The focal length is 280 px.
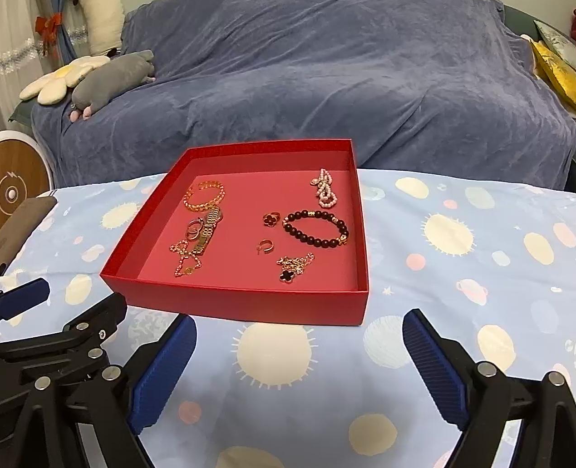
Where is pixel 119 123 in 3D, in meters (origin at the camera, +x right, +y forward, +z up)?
(-0.608, 0.813, 0.395)

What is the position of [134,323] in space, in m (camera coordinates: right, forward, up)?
(-0.151, 0.235, -0.088)

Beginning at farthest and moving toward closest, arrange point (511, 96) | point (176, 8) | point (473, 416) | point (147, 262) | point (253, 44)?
point (176, 8)
point (253, 44)
point (511, 96)
point (147, 262)
point (473, 416)

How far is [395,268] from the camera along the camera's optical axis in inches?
10.20

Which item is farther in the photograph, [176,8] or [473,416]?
[176,8]

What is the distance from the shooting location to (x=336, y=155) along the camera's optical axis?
1.209ft

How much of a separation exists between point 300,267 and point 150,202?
0.19 meters

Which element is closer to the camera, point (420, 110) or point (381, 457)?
point (381, 457)

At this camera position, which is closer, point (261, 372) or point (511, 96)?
point (261, 372)

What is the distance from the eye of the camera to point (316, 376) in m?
0.19

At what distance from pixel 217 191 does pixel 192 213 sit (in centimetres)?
5.0

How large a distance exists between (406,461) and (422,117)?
79.6 centimetres

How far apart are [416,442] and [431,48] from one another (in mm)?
1247

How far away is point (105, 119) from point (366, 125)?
3.050ft

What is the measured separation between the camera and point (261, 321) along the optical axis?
0.23 m

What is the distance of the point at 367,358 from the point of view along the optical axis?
7.87 inches

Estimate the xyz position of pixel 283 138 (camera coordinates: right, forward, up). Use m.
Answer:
(-0.014, 0.768, 0.274)

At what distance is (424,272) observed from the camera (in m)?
0.25

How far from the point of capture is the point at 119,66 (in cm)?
90.4

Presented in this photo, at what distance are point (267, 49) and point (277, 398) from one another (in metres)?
1.15

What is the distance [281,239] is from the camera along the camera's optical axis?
0.987ft

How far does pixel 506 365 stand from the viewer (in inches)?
6.52

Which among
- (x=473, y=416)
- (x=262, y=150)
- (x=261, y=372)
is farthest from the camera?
(x=262, y=150)
